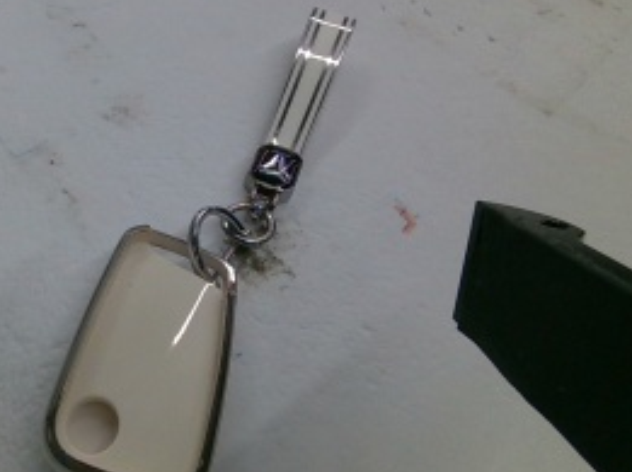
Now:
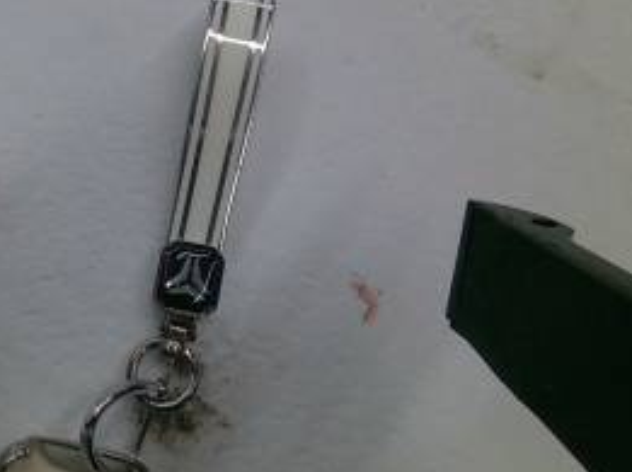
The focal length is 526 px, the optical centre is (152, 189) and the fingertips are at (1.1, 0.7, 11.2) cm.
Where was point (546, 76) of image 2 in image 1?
[554, 114]
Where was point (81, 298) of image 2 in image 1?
[191, 174]
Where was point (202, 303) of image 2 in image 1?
[283, 183]
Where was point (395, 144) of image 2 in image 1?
[434, 131]
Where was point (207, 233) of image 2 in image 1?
[292, 144]
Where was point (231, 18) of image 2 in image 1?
[319, 35]
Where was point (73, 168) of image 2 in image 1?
[197, 101]
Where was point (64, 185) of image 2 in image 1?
[189, 108]
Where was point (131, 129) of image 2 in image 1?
[242, 87]
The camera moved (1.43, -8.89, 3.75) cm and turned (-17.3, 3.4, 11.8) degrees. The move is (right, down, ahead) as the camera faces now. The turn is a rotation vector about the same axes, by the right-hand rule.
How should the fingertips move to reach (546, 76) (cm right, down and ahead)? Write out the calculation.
In image 1: (554, 114)
Lens distortion: small
Without the rotation = (554, 114) rotated by (17.3, -3.4, -11.8) degrees = (508, -140)
Shift in y = -140 − 76 = -216 px
Pixels from centre = -140 − 189 = -329 px
Depth = (focal length × move down − pixels from centre × move ahead) / shift = (526 × (-8.89) − (-329) × 3.75) / (-216) = (-4676.14 − (-1233.75)) / (-216) = -3442.39 / (-216) = 15.9 cm
Right of the camera = (x − centre x) × depth / focal length = (546 − 152) × 15.9 / 526 = 11.9 cm
Down from the camera = (y − centre y) × depth / focal length = (76 − 189) × 15.9 / 526 = -3.4 cm
Offset = (right, down, depth) − fingertips = (11.9, -3.4, 15.9) − (1.1, 0.7, 11.2) = (10.8, -4.1, 4.7) cm
Would closing now pinch that exact spot? no
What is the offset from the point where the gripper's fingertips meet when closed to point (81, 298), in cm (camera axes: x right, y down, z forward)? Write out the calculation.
In image 1: (191, 174)
Lens distortion: small
Without the rotation = (191, 174) rotated by (17.3, -3.4, -11.8) degrees = (140, 5)
Shift in y = 5 − 298 = -293 px
Pixels from centre = 5 − 189 = -184 px
Depth = (focal length × move down − pixels from centre × move ahead) / shift = (526 × (-8.89) − (-184) × 3.75) / (-293) = (-4676.14 − (-690)) / (-293) = -3986.14 / (-293) = 13.6 cm
Right of the camera = (x − centre x) × depth / focal length = (81 − 152) × 13.6 / 526 = -1.8 cm
Down from the camera = (y − centre y) × depth / focal length = (298 − 189) × 13.6 / 526 = 2.8 cm
Offset = (right, down, depth) − fingertips = (-1.8, 2.8, 13.6) − (1.1, 0.7, 11.2) = (-2.9, 2.1, 2.4) cm
Would closing now pinch that exact spot? no
